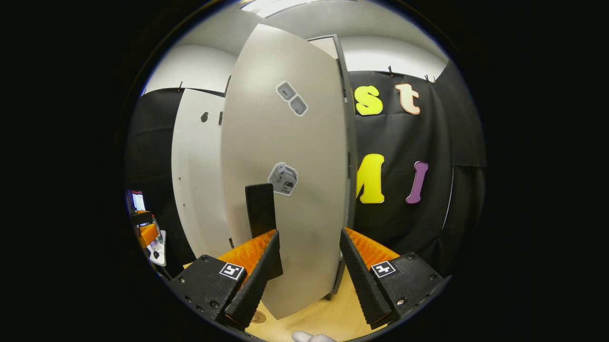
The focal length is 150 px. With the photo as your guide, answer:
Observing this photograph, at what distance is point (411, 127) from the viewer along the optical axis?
0.574 metres

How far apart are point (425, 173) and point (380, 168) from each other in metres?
0.299

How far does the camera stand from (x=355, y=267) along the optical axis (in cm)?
8.9

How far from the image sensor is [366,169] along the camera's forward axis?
74.2cm

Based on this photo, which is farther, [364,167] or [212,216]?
[364,167]

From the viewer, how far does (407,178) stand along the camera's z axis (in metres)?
0.645

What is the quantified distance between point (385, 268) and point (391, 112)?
2.892 feet

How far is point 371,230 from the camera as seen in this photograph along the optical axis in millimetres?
774

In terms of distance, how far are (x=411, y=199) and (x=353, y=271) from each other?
0.806 metres

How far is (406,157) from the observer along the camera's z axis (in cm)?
63.0

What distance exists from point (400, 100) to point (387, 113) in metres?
0.168

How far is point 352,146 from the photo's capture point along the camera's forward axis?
0.945ft

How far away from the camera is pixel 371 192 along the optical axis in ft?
2.455

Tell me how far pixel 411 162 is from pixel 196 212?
1052 millimetres

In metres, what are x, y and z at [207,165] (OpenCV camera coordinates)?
(-0.360, -0.073, 0.437)

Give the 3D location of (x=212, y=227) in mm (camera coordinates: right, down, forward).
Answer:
(-374, 206, 460)

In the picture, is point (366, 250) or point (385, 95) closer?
point (366, 250)

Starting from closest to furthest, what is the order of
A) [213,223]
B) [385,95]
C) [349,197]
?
[349,197]
[213,223]
[385,95]

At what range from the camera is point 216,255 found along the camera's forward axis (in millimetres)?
451

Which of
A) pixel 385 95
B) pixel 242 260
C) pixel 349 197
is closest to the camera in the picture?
pixel 242 260

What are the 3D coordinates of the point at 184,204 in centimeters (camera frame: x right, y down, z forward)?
(-41.6, 8.5, 35.0)

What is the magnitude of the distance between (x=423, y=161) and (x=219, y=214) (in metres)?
1.068
